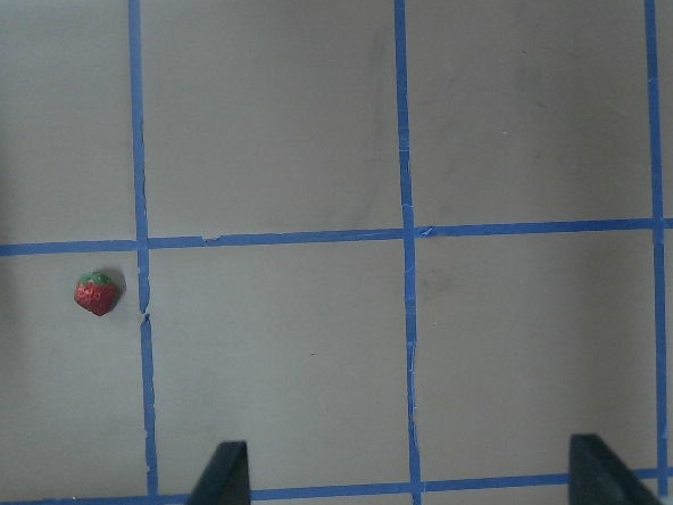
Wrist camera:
(1) How far is the strawberry at [94, 295] in front of your fingers, counting only the direction they point? Tell me briefly.
Solution: I'd say 29.3 centimetres.
(2) Which way, and how far, should the hand shift sideways to be centered on the strawberry at [94, 295]? Tell me briefly.
Solution: About 24.8 centimetres to the left.
